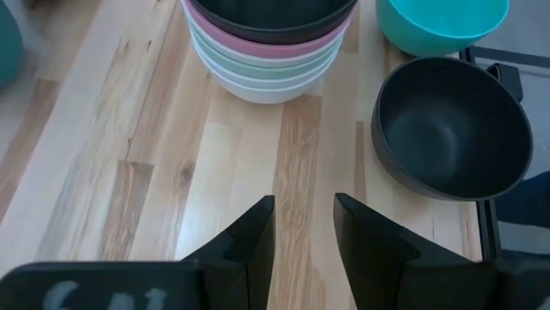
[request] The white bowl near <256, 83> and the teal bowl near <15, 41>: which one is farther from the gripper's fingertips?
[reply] The teal bowl.
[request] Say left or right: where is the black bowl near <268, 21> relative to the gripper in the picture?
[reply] Left.
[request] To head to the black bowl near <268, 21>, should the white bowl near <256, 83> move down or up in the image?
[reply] Up.
